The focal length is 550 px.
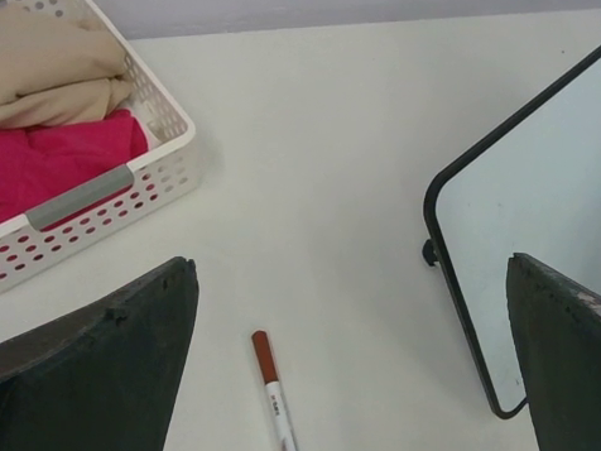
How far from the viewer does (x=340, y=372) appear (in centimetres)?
43.2

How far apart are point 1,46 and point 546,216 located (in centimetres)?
46.7

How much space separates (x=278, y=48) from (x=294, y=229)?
24.9 cm

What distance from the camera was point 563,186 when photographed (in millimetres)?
353

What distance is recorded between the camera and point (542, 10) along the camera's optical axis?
694mm

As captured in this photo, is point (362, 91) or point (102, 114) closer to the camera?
point (102, 114)

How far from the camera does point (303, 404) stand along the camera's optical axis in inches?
16.57

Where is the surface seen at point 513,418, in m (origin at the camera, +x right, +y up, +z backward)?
(0.164, -0.148, -0.409)

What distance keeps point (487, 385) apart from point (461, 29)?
463mm

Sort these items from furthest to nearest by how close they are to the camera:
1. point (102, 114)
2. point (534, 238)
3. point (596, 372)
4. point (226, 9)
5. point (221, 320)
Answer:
point (226, 9), point (102, 114), point (221, 320), point (534, 238), point (596, 372)

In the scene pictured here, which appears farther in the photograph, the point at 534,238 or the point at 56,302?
the point at 56,302

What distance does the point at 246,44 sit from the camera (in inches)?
25.16

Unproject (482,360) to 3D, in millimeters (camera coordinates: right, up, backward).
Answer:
(121, -89, -353)

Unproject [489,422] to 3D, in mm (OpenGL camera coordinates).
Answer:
(144, -150, -408)

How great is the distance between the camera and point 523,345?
0.13 metres

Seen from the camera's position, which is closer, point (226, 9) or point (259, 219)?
point (259, 219)

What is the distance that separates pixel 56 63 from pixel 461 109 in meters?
0.40

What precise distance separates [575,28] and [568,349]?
69.0cm

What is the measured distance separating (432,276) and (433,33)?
33.5 centimetres

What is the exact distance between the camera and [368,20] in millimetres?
677

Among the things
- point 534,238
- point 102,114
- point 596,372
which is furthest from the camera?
point 102,114

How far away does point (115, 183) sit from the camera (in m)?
0.44

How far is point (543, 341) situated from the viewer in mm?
115
